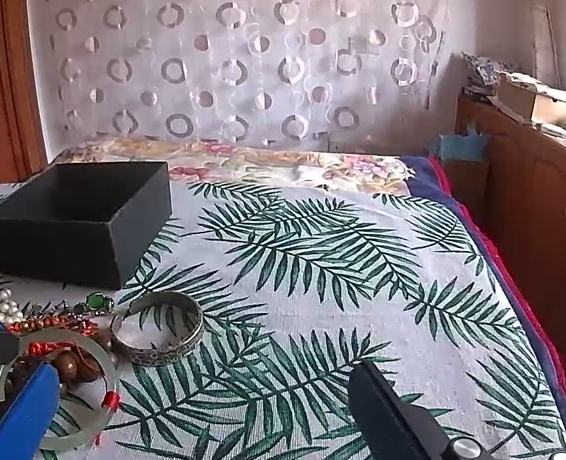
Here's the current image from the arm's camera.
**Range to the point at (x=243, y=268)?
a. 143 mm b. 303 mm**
b. 303 mm

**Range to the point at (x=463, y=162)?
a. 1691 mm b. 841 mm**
a. 1691 mm

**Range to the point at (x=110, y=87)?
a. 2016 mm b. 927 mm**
a. 2016 mm

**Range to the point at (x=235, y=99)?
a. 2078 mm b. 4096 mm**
a. 2078 mm

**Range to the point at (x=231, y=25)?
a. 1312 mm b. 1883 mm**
b. 1883 mm

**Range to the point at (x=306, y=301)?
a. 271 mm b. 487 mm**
a. 271 mm

